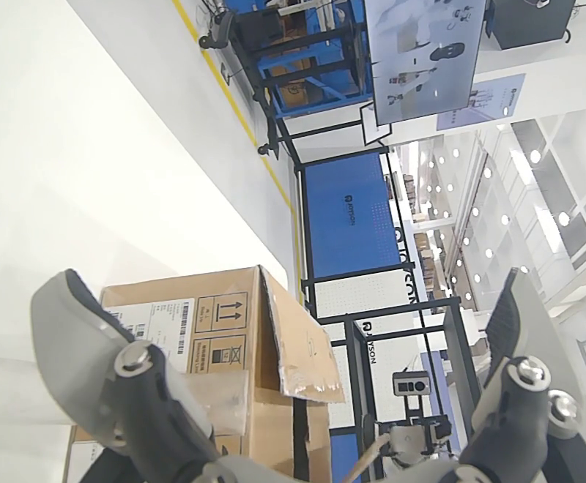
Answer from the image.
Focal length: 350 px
Give me the range from the camera to the spot at pixel (512, 476).
I'd estimate 0.2 feet.
From the camera, how far is the spot at pixel (272, 193)?
About 10.7 feet.
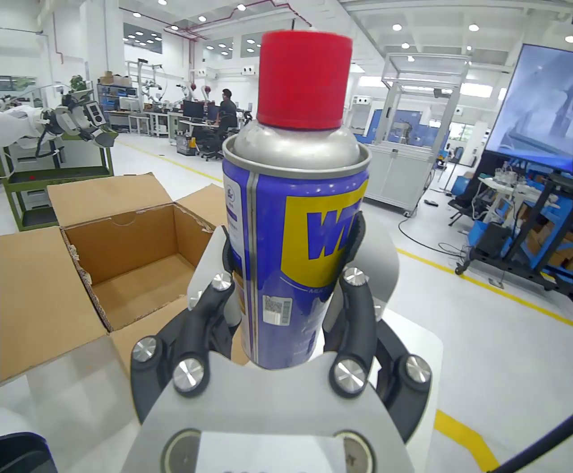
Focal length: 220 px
Give me the range from the camera to the spot at pixel (439, 197).
I'd estimate 13.7 feet.
From the camera, how far is the spot at pixel (425, 171)?
About 9.0 feet.
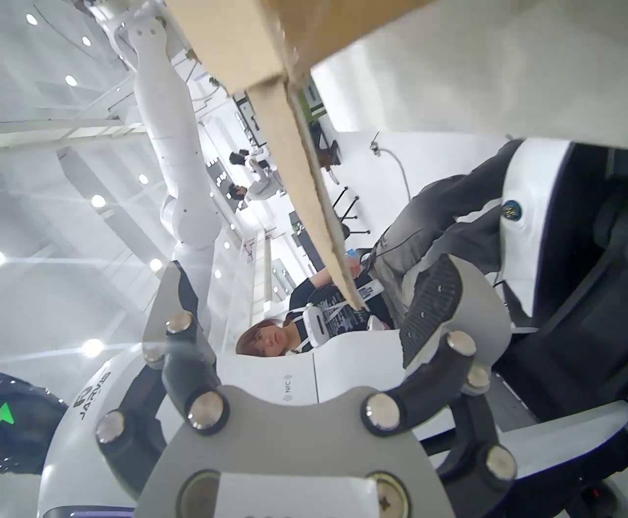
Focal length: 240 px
Give me the range from the camera to the matt grey plate @ (294, 441).
I'd estimate 0.2 feet.
From the camera, how far is the spot at pixel (119, 99)?
About 15.1 feet.
